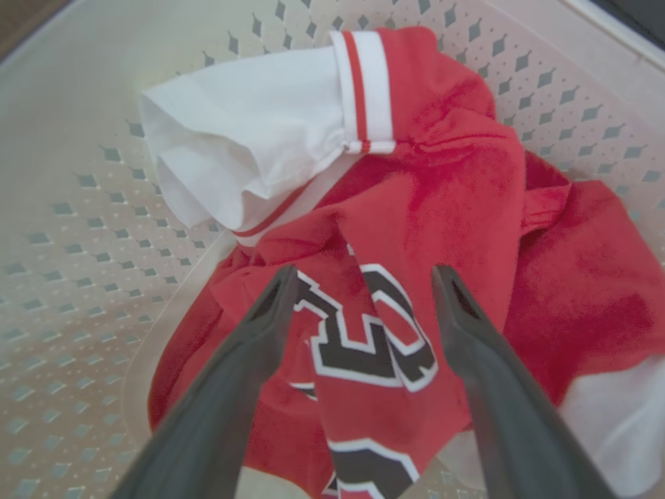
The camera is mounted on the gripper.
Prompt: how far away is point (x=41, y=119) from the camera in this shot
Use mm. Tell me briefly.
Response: Estimated at 107 mm.

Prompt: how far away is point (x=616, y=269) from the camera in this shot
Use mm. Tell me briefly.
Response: Estimated at 115 mm.

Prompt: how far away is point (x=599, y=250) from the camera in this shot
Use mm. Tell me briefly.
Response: Estimated at 120 mm.

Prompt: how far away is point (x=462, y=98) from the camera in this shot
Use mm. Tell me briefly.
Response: Estimated at 138 mm.

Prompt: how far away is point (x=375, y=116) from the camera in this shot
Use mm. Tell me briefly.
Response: Estimated at 133 mm.

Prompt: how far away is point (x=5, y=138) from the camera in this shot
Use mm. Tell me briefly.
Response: Estimated at 102 mm.

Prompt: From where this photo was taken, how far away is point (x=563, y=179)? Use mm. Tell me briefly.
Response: Maybe 149 mm.

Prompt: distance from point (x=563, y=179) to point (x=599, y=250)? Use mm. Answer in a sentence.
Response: The distance is about 45 mm.

